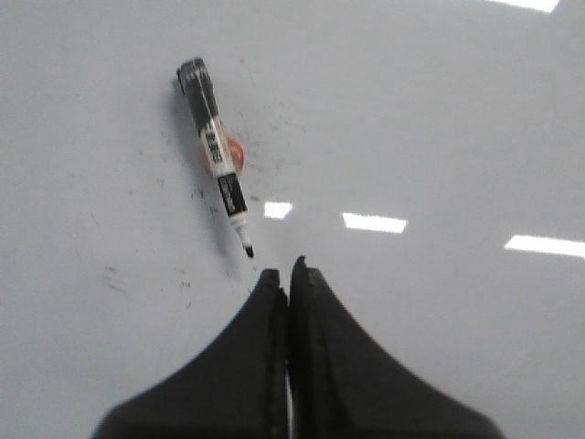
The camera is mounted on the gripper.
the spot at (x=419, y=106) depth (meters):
0.35
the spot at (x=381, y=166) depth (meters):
0.35
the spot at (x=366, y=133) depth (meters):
0.35
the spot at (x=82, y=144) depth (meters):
0.32
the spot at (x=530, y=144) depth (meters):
0.37
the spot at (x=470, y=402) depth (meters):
0.34
